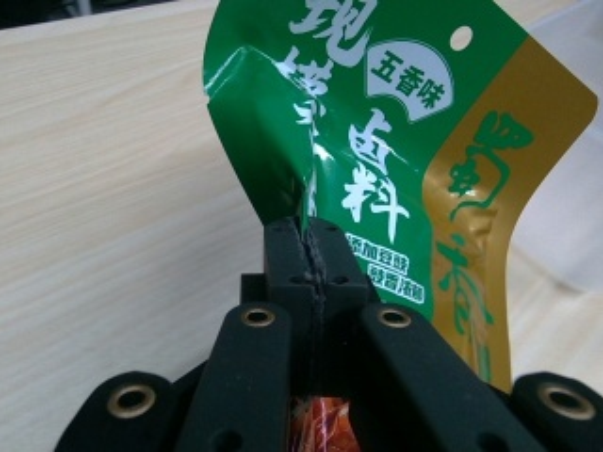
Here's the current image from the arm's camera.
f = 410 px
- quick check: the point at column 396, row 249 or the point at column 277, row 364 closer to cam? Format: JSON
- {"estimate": "point at column 277, row 364"}
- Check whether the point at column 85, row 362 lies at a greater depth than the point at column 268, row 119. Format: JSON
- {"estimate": true}
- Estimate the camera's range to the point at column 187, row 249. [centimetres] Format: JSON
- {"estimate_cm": 22.2}
